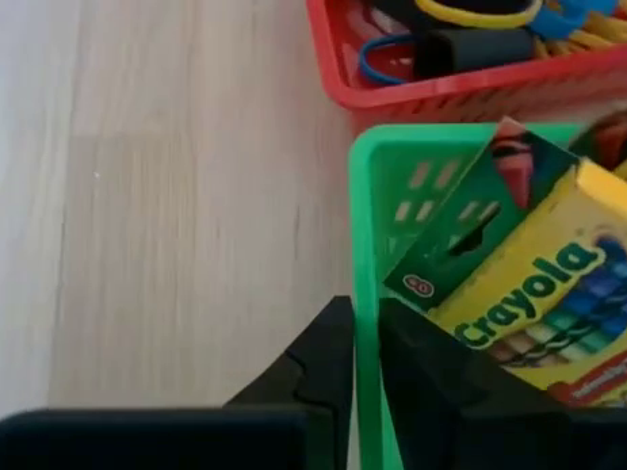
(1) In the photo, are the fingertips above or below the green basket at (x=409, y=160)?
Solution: Below.
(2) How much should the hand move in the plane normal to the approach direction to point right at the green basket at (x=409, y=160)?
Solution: Right by 1.0 cm / up by 3.6 cm.
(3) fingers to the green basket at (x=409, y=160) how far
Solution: 4.1 cm.
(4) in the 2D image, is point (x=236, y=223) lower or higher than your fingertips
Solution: Higher.
